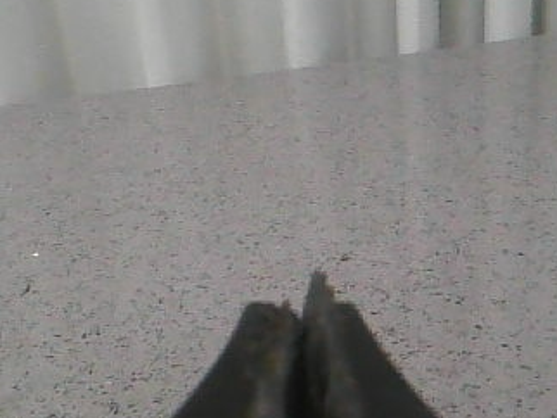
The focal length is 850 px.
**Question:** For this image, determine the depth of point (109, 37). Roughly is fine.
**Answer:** The camera depth at point (109, 37) is 761 mm.

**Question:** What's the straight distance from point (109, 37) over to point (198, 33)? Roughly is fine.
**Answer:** Going straight from point (109, 37) to point (198, 33) covers 79 mm.

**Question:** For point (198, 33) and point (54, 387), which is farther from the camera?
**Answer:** In terms of distance to the camera, between point (198, 33) and point (54, 387) the larger belongs to point (198, 33).

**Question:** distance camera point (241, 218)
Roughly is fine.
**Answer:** The photo places point (241, 218) at a depth of 538 mm.

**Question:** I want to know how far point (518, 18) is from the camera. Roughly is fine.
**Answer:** The z-distance from the camera to point (518, 18) is 797 mm.

